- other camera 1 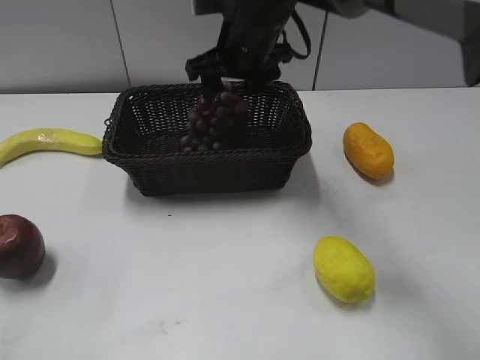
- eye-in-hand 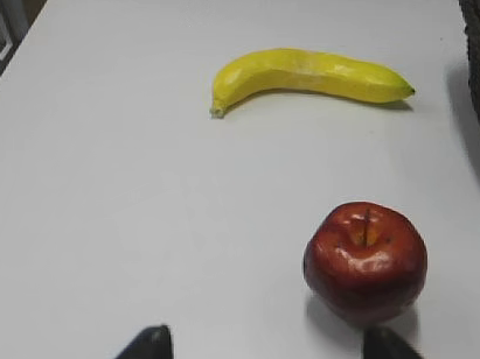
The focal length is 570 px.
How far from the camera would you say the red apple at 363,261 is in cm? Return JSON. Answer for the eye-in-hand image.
{"answer_cm": 32.0}
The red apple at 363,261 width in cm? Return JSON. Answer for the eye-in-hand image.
{"answer_cm": 6.9}
